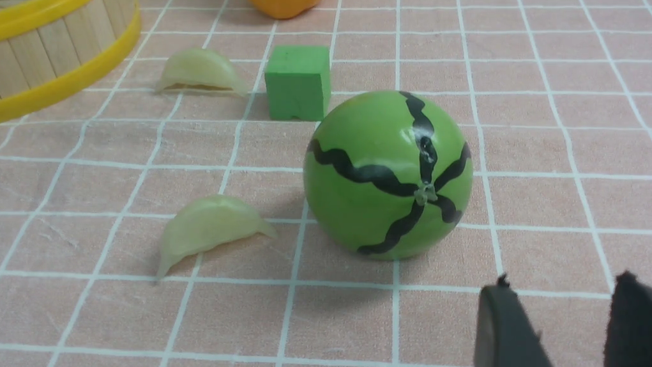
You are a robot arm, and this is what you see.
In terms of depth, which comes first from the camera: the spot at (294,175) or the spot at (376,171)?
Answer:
The spot at (376,171)
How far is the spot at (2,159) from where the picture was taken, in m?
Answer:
Approx. 0.350 metres
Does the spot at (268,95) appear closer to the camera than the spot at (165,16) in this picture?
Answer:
Yes
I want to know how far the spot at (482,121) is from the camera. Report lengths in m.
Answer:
Approx. 0.354 metres
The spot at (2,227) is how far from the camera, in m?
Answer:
Approx. 0.308 metres
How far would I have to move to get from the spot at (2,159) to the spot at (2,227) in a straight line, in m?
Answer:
Approx. 0.061 metres
